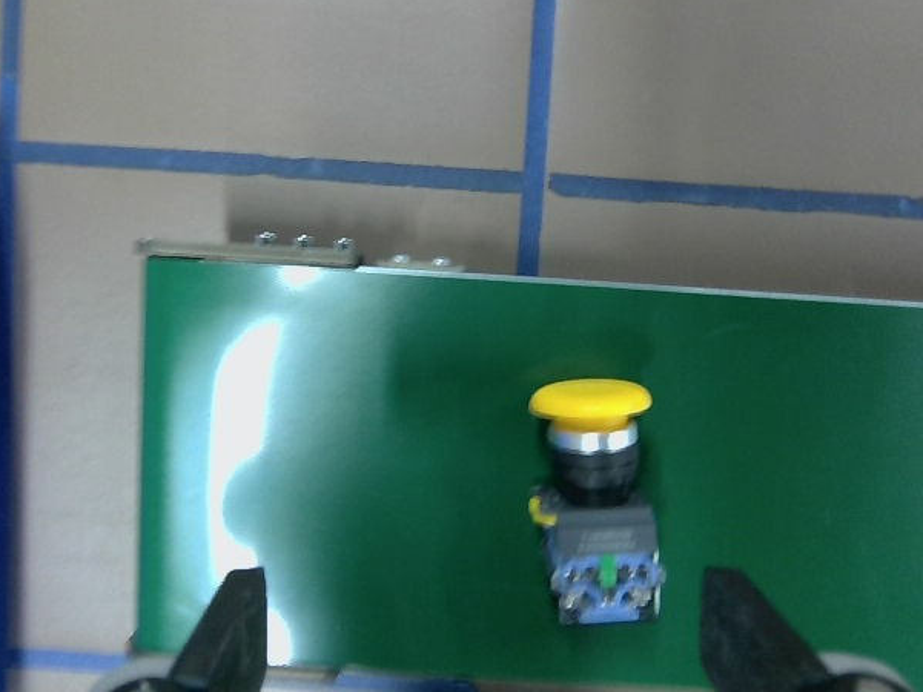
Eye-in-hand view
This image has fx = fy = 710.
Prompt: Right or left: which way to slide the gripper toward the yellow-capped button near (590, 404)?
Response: right

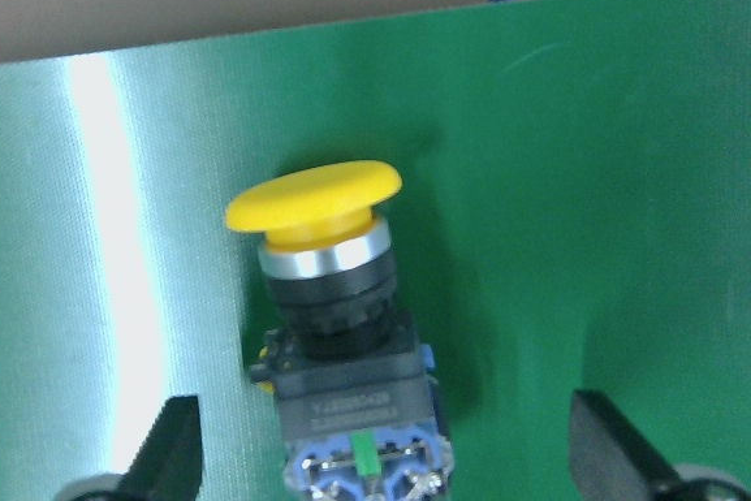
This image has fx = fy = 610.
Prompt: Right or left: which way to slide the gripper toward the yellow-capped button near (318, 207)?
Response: left

